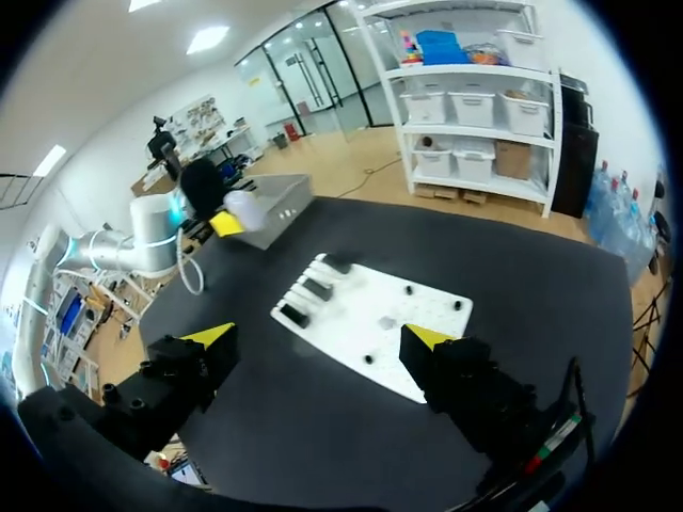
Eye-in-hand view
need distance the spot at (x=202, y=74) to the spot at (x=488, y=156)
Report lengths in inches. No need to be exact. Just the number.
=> 193
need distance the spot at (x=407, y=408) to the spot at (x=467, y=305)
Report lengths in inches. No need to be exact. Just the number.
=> 6
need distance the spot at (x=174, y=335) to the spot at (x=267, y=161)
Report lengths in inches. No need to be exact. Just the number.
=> 158
